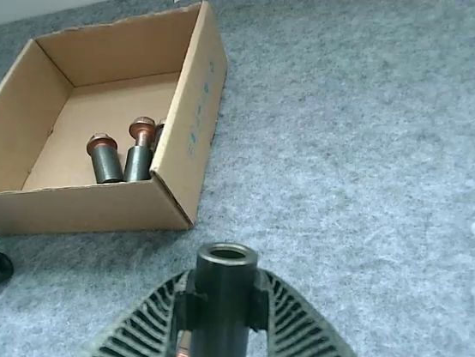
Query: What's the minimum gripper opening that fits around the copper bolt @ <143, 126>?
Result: Around 1.8 cm, I'd say.
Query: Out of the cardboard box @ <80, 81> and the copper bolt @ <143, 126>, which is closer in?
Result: Closer: the copper bolt
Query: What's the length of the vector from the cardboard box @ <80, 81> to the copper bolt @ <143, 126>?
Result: Around 11.7 cm, point to point.
